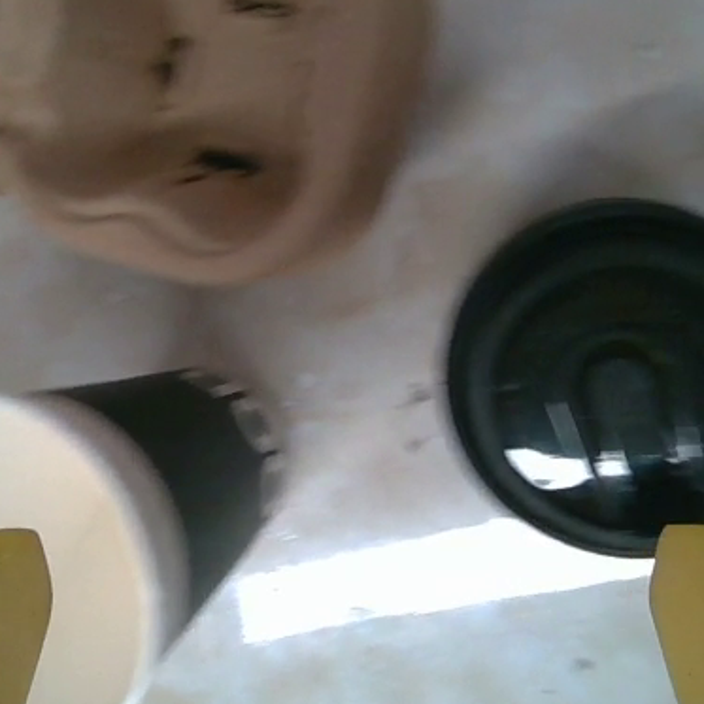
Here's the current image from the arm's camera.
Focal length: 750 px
Prompt: Someone meant to say 'the right one' of the takeout coffee cup and the round black lid, as the camera sees them, but said 'the left one' by mistake. Which did they intend, the round black lid or the takeout coffee cup? Return JSON.
Response: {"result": "the round black lid"}

Prompt: One person says the round black lid is left of the pulp drink carrier in the camera view; another says right. Which word did the correct person use: right or left? Return JSON.
Response: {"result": "right"}

Prompt: If the items were numbered upward starting from the bottom of the picture, which of the takeout coffee cup or the round black lid gets the larger number? Return JSON.
Response: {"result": "the round black lid"}

Prompt: If this photo were flipped vertically, would the pulp drink carrier appear on the left or right side of the gripper? Return JSON.
Response: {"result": "left"}

Prompt: Sorting the round black lid and the takeout coffee cup by pixel row counted from the top, largest first, which ends up first in the list: the takeout coffee cup or the round black lid? Return JSON.
Response: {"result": "the takeout coffee cup"}

